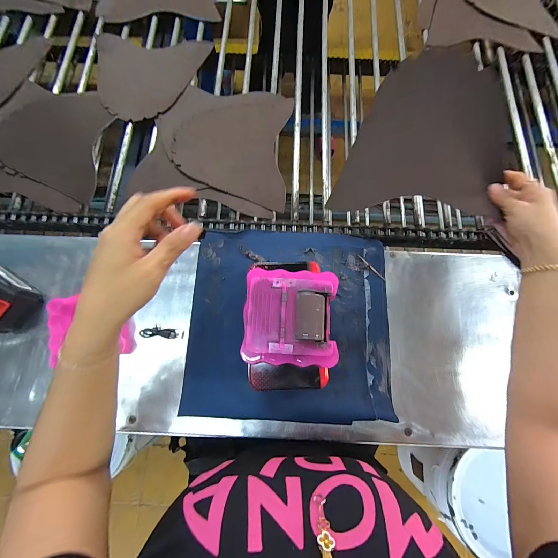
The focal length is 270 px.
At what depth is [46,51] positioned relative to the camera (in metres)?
0.600

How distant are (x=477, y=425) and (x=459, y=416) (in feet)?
0.088

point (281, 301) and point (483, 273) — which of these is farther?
point (483, 273)

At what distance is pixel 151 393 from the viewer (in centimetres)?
40.6

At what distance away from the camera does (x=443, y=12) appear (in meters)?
0.629

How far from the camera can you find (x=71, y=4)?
632 millimetres

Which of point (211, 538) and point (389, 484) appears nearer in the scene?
point (211, 538)

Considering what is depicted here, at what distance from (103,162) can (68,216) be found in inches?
4.75

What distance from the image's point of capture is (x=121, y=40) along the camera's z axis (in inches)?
24.09

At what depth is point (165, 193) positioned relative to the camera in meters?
0.237

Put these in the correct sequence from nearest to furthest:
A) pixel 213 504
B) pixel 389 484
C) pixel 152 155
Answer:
pixel 213 504, pixel 389 484, pixel 152 155

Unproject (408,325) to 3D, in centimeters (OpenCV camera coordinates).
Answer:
(20.7, 7.5, 43.5)

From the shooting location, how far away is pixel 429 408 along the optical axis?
408mm

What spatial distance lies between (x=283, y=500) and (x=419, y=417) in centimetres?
27.5

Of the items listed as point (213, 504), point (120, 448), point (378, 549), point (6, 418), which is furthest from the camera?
point (120, 448)

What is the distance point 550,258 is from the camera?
0.338m

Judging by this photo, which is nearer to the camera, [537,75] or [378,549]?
[378,549]

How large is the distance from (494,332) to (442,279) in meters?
0.112

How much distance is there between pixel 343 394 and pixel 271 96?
0.595 m

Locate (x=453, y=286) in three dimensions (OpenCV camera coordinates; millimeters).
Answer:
(292, 13, 455)

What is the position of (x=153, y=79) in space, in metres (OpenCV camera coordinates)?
(-0.269, -0.430, 0.584)

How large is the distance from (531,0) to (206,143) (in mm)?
878

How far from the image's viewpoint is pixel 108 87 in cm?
56.7
